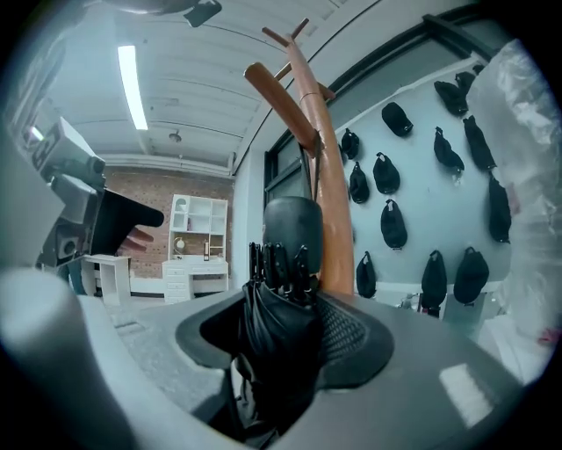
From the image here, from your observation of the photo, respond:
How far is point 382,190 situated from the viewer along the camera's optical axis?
0.673 metres

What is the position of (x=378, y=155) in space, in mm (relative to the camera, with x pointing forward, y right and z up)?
(684, 629, 447)

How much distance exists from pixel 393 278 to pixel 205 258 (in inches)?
100.53

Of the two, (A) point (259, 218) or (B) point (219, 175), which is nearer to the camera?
(A) point (259, 218)

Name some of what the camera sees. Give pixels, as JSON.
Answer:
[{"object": "pole", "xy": [324, 212]}, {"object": "umbrella", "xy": [279, 321]}]

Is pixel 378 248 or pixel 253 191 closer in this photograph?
pixel 378 248

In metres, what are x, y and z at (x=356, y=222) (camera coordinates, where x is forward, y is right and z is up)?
(0.848, 0.526, 0.014)

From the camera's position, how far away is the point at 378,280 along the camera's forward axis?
66.9 centimetres

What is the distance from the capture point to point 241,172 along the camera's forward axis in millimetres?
2355

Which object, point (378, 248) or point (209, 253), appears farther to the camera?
point (209, 253)

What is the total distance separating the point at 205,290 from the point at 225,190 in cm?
212.4

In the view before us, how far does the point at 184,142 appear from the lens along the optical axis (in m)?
1.954

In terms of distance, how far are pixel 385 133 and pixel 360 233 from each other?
70.3 centimetres

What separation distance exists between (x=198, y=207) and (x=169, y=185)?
2.895 feet

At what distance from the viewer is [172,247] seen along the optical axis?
2.005m

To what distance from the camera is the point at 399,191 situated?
607 millimetres

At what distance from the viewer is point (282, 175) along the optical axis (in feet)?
5.218

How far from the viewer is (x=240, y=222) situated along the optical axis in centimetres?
211.8
